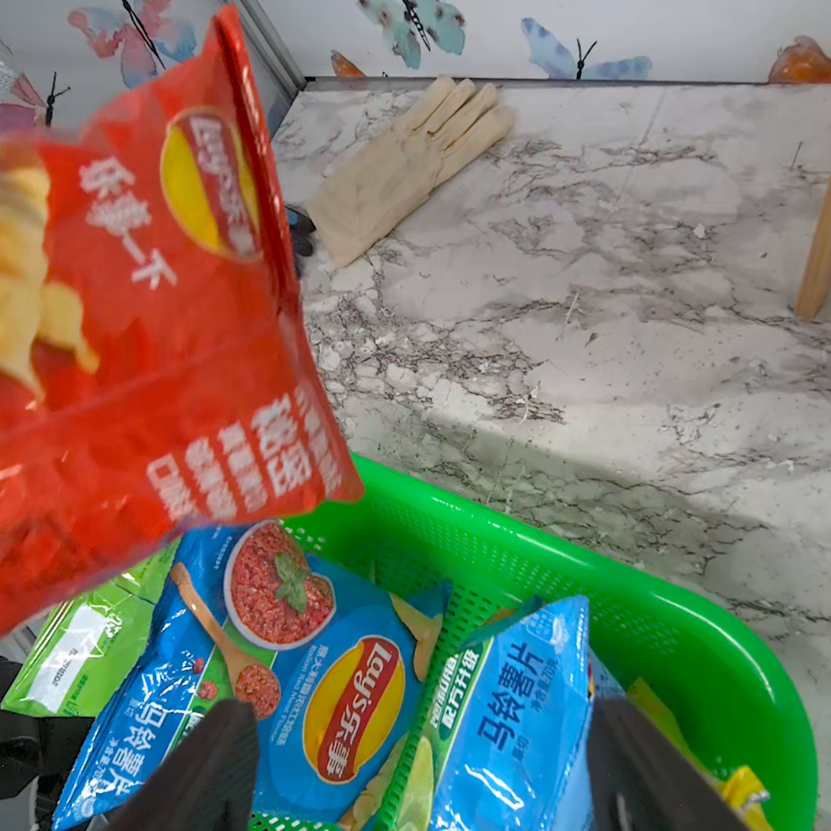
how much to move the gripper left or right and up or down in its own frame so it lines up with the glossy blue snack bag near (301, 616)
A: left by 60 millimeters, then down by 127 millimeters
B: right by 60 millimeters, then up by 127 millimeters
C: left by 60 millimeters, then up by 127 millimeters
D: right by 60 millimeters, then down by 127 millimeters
A: left by 60 millimeters, then down by 127 millimeters
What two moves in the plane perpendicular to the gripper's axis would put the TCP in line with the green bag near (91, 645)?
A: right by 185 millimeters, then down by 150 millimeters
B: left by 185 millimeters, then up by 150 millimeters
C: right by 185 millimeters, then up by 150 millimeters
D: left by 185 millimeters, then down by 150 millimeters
D: left by 185 millimeters, then down by 150 millimeters
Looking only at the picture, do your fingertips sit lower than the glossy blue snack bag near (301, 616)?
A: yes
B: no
A: yes
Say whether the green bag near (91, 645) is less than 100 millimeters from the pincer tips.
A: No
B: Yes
A: No
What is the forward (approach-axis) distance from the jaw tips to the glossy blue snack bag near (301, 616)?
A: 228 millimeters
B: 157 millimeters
B: 157 millimeters
